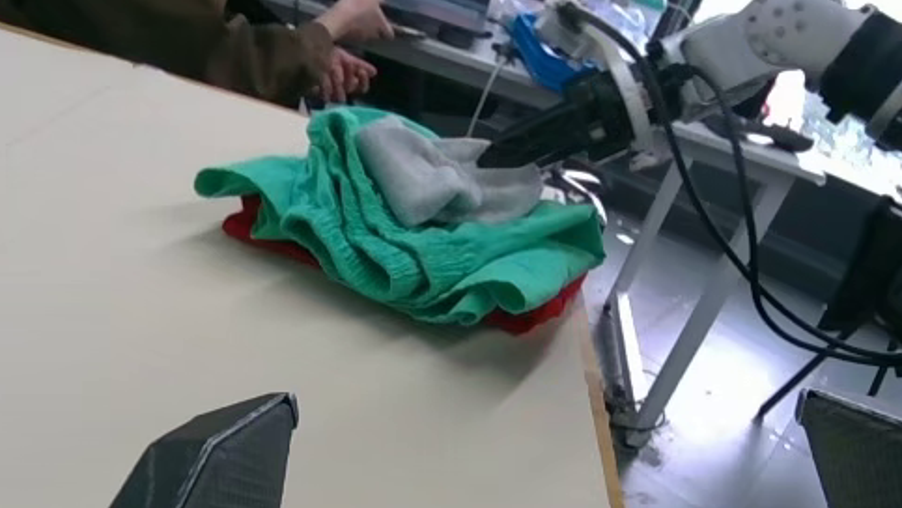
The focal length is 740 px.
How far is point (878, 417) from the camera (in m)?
0.085
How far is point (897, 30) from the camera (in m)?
0.409
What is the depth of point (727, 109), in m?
0.469
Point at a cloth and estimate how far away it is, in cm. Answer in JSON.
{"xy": [428, 178], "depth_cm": 46.9}
